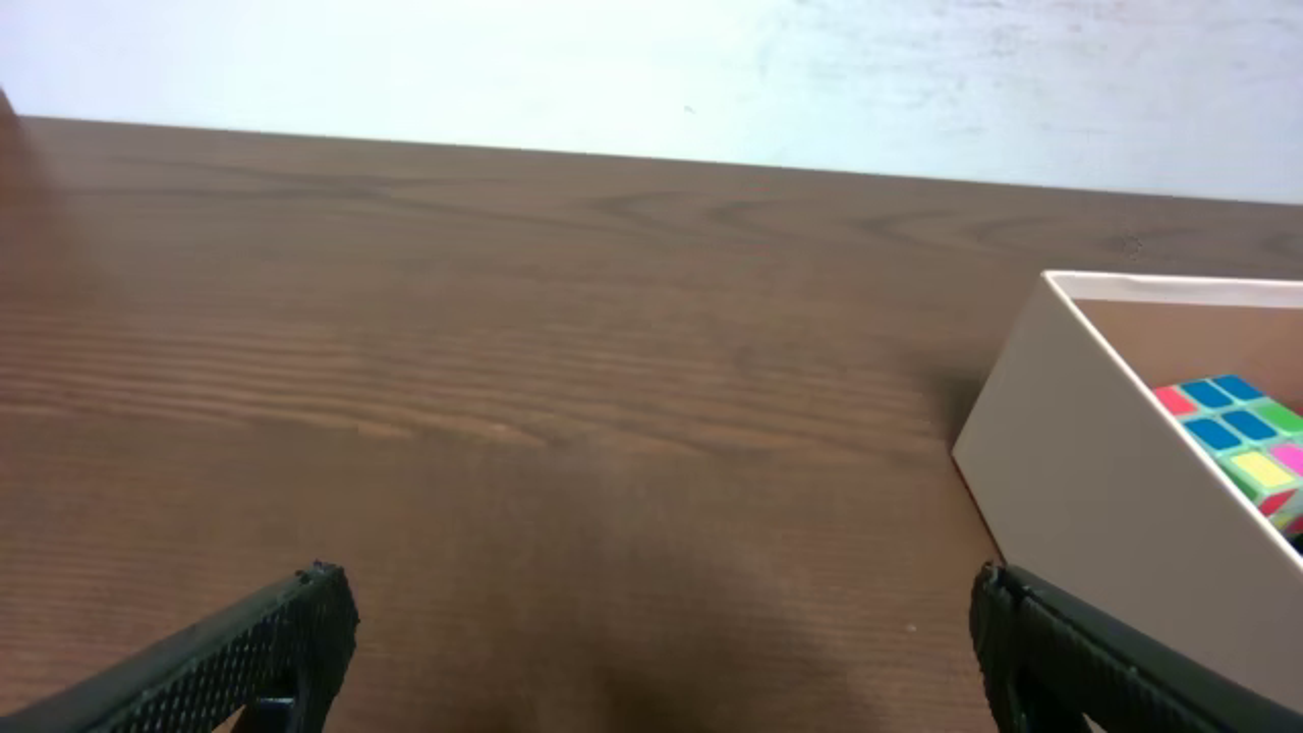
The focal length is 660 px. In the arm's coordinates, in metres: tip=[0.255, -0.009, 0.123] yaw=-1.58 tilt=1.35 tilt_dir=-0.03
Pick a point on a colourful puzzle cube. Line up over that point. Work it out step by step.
Colourful puzzle cube: pixel (1247, 428)
Spot straight below the gripper: below the picture
Error right in the picture ≈ 0.233 m
Error up in the picture ≈ 0.129 m
Picture right, in the arm's axes = (cos(yaw), sin(yaw)) = (cos(-1.58), sin(-1.58)) = (-0.009, -1.000)
Picture up, in the arm's axes = (-sin(yaw), cos(yaw)) = (1.000, -0.009)
Move = error right × picture right + error up × picture up = 0.233 × (-0.009, -1.000) + 0.129 × (1.000, -0.009) = (0.127, -0.234) m
Target = tip + move = (0.255, -0.009) + (0.127, -0.234) = (0.382, -0.243) m
Distance to move = √(0.127² + (-0.234)²) = 0.266 m
Lined up before moving (within 0.02 m)? 0.266 ≥ 0.02, so no
